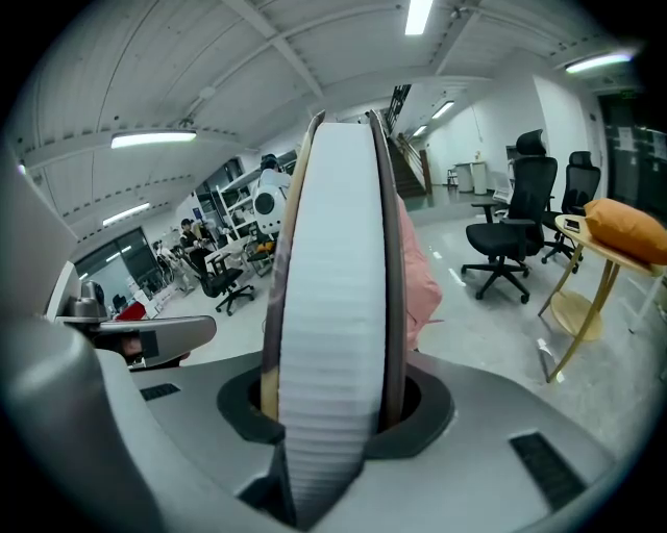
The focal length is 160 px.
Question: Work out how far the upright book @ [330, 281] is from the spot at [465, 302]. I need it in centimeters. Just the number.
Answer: 141.4

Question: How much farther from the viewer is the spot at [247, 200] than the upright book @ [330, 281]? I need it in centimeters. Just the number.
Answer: 263.5

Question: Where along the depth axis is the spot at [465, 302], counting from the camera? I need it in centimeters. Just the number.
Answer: 100.4

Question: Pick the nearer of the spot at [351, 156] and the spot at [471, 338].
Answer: spot at [351, 156]

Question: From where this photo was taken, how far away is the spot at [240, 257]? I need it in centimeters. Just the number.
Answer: 256.4

